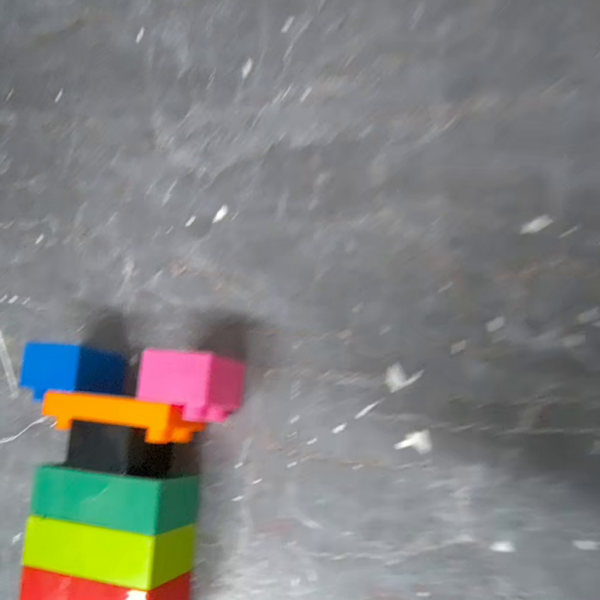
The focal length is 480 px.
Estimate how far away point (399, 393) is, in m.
0.191
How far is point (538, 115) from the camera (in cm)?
18.6
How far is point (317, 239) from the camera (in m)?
0.210
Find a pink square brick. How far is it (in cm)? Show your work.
Location: (196, 380)
Endpoints: (138, 383), (242, 390)
Size in pixels = √((242 - 138)² + (390 - 383)²) = 104 px
Real size ≈ 4.2 cm
Distance from the camera = focal length · real size / size in pixels = 480 · 4.2 / 104 = 19.4 cm
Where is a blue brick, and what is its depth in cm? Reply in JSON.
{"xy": [59, 365], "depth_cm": 20.9}
